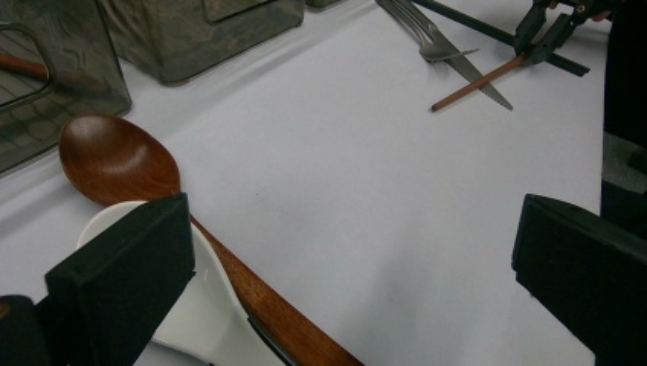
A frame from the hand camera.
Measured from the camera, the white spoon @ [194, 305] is 12 centimetres away.
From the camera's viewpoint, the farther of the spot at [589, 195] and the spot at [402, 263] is the spot at [589, 195].
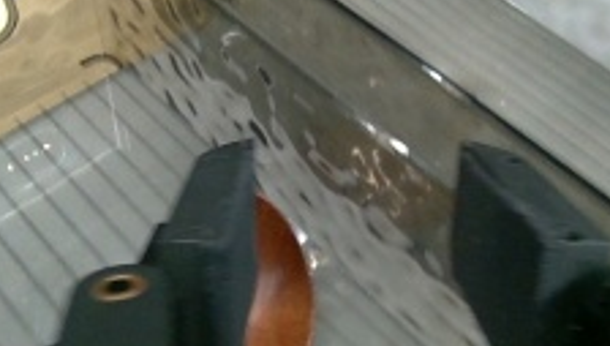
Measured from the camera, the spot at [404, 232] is 17 centimetres away.
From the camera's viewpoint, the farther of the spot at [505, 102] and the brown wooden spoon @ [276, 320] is the spot at [505, 102].
